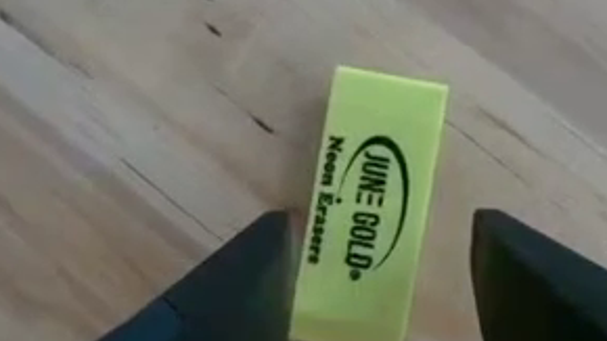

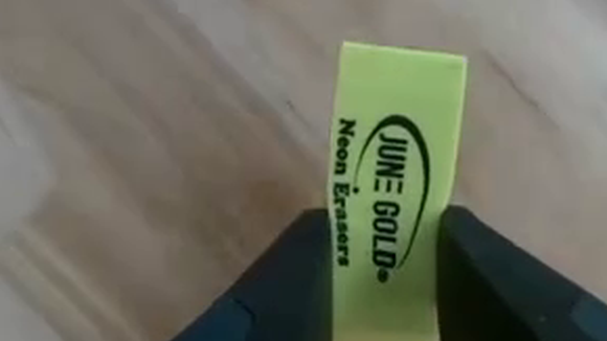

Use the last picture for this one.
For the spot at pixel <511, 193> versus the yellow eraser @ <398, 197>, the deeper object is the spot at pixel <511, 193>.
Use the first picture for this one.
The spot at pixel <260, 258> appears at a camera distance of nine centimetres.
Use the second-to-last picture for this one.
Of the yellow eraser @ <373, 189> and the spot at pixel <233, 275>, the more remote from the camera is the yellow eraser @ <373, 189>.
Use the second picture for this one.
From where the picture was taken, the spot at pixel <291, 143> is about thirteen centimetres away.
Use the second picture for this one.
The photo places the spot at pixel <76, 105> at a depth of thirteen centimetres.
